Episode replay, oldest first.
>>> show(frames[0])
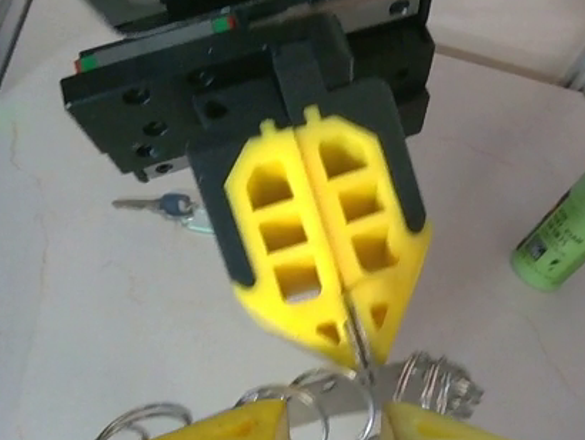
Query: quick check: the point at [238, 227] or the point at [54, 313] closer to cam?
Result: the point at [238, 227]
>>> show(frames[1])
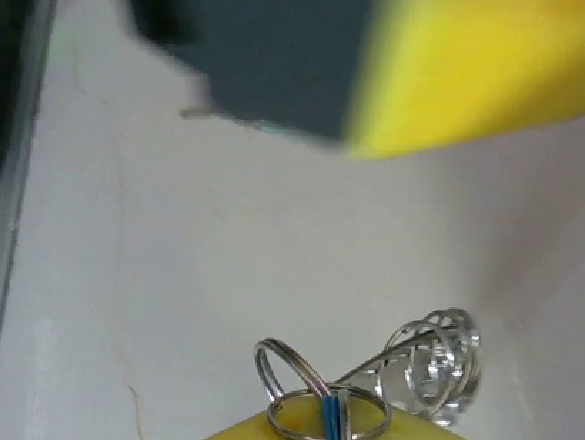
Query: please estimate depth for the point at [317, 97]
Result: approximately 8.1 centimeters
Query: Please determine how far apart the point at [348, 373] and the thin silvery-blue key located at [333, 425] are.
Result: approximately 20.7 centimeters
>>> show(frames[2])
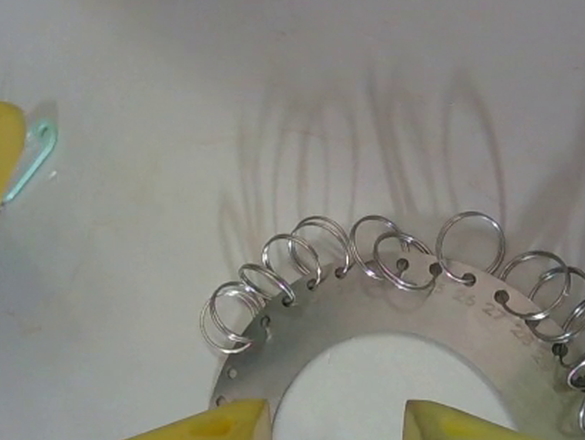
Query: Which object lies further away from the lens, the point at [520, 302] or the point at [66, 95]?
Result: the point at [66, 95]
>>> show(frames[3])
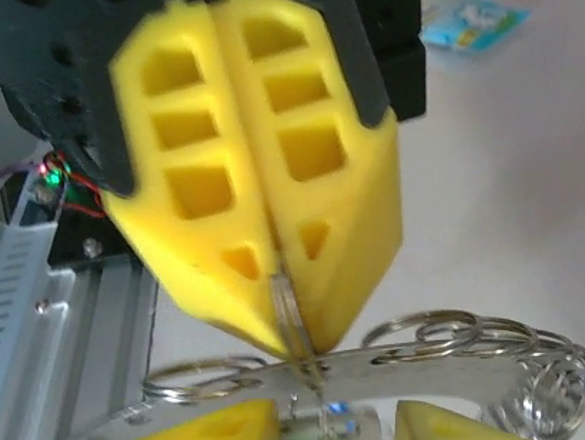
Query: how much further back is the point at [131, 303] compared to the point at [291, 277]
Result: approximately 29.5 centimeters
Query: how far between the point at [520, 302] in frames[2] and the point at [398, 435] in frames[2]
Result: approximately 5.8 centimeters
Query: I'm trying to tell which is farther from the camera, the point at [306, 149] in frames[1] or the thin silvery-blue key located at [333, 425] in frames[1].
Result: the point at [306, 149] in frames[1]
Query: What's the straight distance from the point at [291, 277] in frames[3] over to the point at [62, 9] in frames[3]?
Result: approximately 7.8 centimeters
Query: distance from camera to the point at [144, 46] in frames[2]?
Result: approximately 27.3 centimeters
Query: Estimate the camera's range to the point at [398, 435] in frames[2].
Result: approximately 17.9 centimeters
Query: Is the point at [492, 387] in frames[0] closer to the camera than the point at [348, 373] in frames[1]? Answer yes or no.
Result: no
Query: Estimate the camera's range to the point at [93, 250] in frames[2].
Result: approximately 25.6 centimeters
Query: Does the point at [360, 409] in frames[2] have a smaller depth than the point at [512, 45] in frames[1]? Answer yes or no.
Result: no
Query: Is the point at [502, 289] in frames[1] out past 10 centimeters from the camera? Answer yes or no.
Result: yes
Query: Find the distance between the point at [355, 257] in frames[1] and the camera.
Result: approximately 32.1 centimeters
